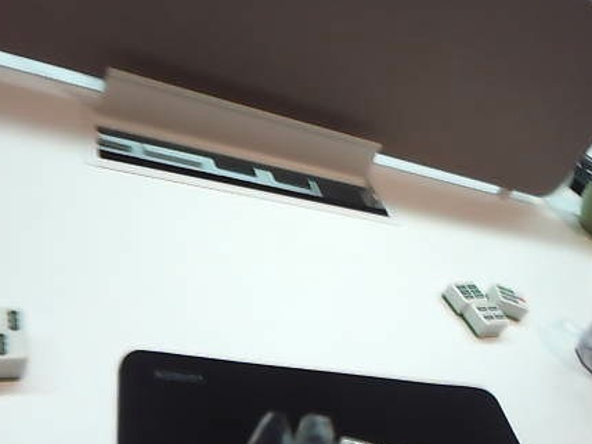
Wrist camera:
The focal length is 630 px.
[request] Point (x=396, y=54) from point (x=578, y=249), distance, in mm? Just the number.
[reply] 504
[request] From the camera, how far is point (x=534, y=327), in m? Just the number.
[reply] 0.771
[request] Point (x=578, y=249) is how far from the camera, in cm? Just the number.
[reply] 104.8
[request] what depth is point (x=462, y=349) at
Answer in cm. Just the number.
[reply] 66.7
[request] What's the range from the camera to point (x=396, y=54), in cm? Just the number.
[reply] 81.1
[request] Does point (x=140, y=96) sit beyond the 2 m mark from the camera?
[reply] No.
